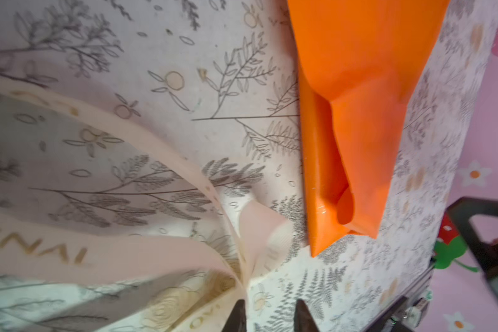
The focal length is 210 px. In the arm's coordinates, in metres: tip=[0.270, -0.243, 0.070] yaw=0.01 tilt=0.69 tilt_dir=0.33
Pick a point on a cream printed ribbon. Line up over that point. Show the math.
Cream printed ribbon: at (24, 249)
Where the gripper would land: (213, 252)
Error right in the picture ~ -0.078 m
Error up in the picture ~ 0.030 m
Picture right, in the arm's axes = (cos(yaw), sin(yaw)) = (cos(0.01), sin(0.01)) = (1.000, 0.010)
Picture up, in the arm's axes = (-sin(yaw), cos(yaw)) = (-0.010, 1.000)
Move = error right * picture right + error up * picture up = -0.078 * (1.000, 0.010) + 0.030 * (-0.010, 1.000) = (-0.078, 0.029) m
Target = tip + move = (0.270, -0.243) + (-0.078, 0.029) = (0.192, -0.214) m
Length of the move = sqrt((-0.078)**2 + 0.029**2) = 0.083 m
Lined up to begin with (within 0.02 m)? 0.083 >= 0.02, so no
